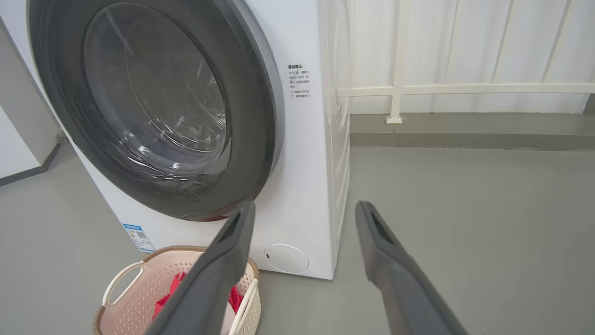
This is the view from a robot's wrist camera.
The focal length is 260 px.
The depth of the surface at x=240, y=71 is 32 cm.
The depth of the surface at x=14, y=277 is 70 cm.
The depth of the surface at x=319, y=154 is 39 cm.
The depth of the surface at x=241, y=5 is 30 cm.
